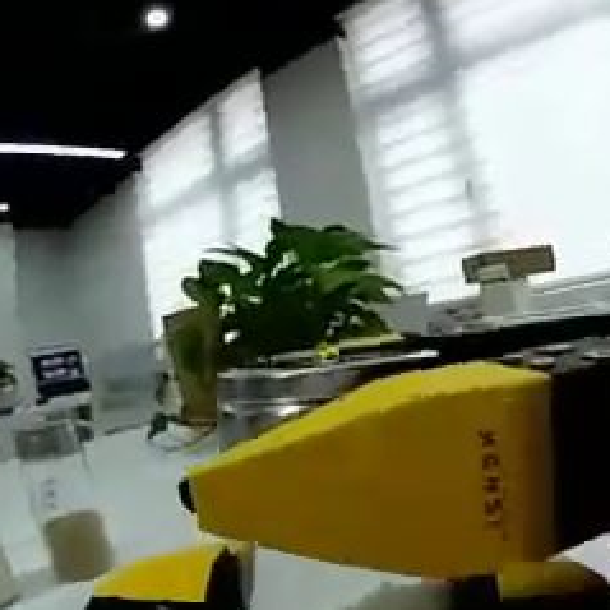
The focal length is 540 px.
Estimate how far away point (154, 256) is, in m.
4.29
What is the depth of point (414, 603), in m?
0.08
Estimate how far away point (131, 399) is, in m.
2.43
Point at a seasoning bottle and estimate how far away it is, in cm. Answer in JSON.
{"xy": [52, 458], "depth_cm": 34.3}
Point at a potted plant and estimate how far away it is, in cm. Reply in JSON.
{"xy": [307, 292], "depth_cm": 87.0}
